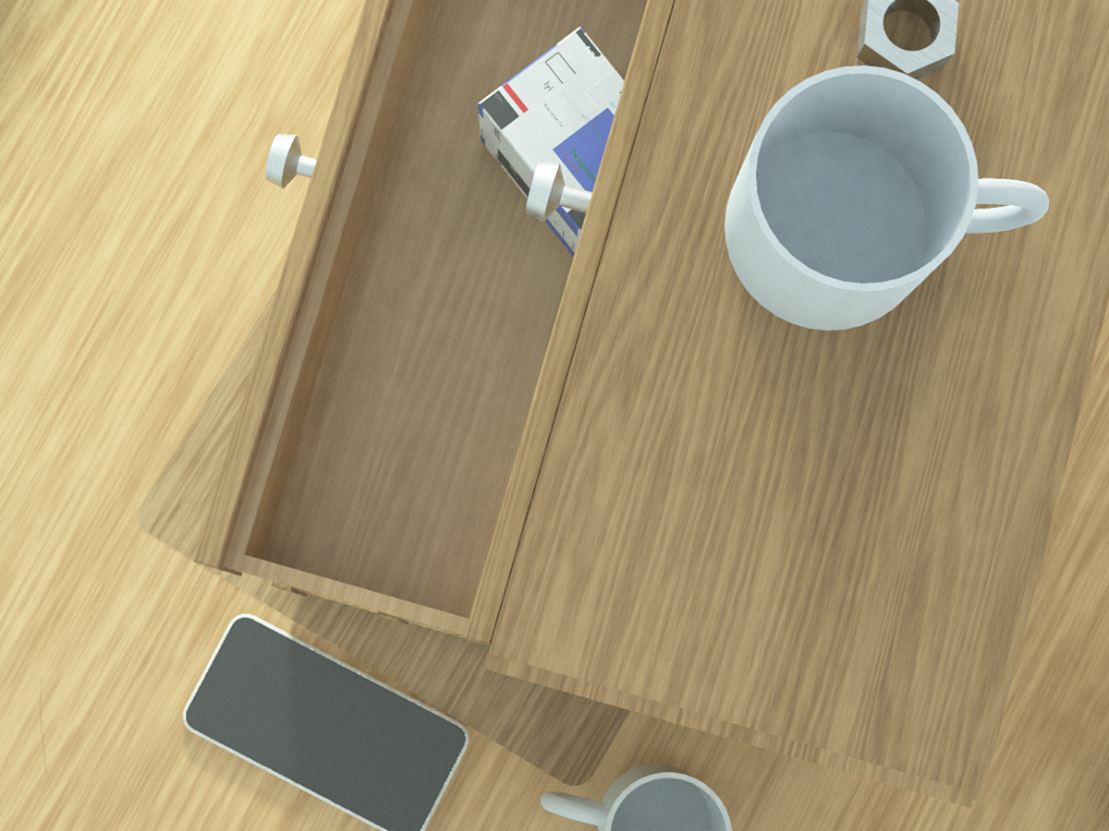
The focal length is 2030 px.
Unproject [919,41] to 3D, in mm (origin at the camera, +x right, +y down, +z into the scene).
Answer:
(159, -163, 884)

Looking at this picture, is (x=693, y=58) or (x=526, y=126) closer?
(x=693, y=58)

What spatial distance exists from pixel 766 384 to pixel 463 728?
1.385 feet

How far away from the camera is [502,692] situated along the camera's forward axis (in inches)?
47.93

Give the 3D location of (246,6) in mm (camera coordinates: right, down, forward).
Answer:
(-192, -256, 1268)

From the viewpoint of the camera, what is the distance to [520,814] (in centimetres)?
120.9

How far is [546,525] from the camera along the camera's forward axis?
855 mm

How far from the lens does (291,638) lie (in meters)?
1.212

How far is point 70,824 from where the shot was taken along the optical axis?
120.4cm

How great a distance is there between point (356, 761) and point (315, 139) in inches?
15.00

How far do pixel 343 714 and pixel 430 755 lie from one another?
57mm

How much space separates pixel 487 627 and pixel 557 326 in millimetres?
132

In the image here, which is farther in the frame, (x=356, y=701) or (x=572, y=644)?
(x=356, y=701)

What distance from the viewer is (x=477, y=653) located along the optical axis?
122.0cm

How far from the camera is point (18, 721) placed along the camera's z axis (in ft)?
3.973

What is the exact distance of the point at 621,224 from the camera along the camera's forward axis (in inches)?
34.32

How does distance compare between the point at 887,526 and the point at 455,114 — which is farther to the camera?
the point at 455,114
